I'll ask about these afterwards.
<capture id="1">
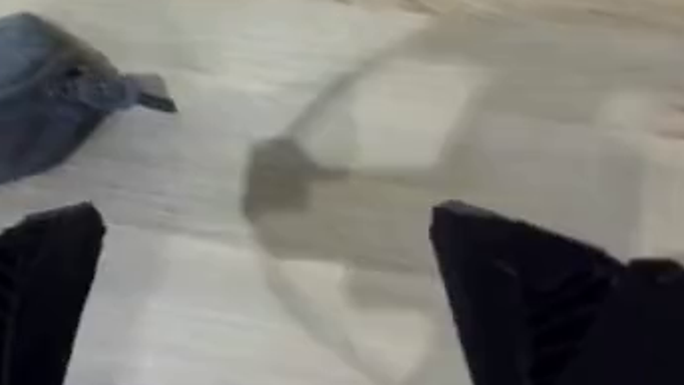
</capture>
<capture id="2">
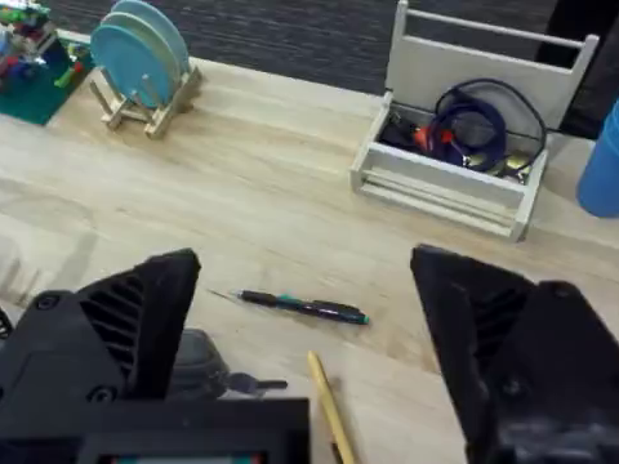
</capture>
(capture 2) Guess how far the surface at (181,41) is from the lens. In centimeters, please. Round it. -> 58
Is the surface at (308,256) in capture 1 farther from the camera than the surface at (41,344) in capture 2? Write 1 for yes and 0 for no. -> 1
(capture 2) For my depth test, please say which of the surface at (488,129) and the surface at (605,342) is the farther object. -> surface at (488,129)
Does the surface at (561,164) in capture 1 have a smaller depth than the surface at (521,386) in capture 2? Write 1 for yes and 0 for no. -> 0
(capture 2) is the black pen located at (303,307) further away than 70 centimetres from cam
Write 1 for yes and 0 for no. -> 0
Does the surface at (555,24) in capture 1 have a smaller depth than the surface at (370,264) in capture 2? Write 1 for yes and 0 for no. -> 1
